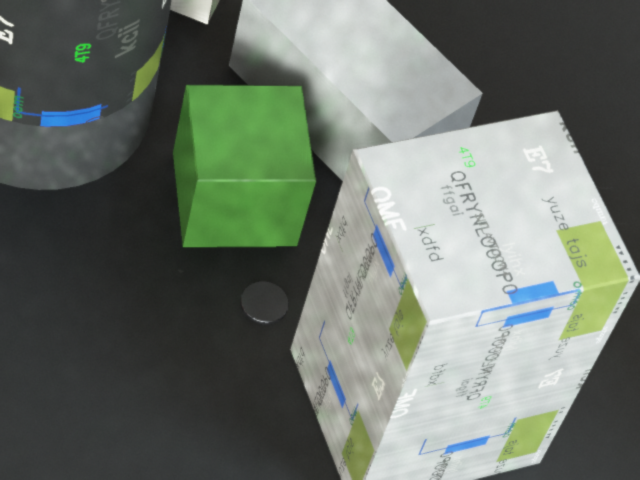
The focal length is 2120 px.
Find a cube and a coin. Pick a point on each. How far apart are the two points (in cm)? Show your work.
Cube: at (243, 166), depth ≈ 76.9 cm
Coin: at (264, 302), depth ≈ 78.8 cm
Offset across the image ≈ 5.0 cm
Depth offset = 78.8 - 76.9 = 1.9 cm
Straight-line distance = √(offset across the image² + depth offset²) = √(5.0² + 1.9²) = 5.3 cm
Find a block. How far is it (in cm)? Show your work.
Position in the image: (352, 72)
Edge pixels: (306, 113), (402, 17)
Size in the image = √((402 - 306)² + (113 - 17)²) = 136 px
True size ≈ 5.3 cm
Depth = focal length · true size / size in the image = 2120 · 5.3 / 136 = 82.6 cm
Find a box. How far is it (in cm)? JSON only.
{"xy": [459, 301], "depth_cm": 65.1}
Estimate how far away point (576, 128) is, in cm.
86.3
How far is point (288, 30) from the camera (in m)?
0.808
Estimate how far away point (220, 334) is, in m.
0.779
